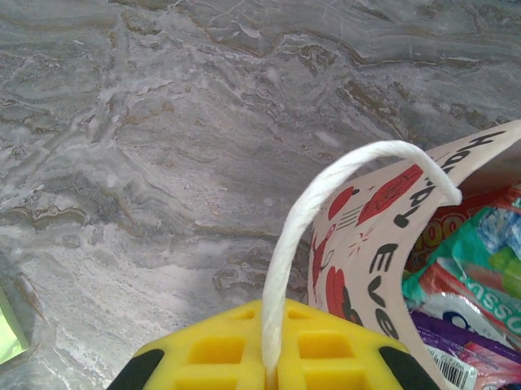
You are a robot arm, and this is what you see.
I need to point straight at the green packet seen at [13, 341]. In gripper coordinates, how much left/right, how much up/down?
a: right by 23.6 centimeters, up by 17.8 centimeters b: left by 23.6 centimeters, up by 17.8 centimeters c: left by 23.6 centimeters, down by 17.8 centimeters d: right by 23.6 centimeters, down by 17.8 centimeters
c
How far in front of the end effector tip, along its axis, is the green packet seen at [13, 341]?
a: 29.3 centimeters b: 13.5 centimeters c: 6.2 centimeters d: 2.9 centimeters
b
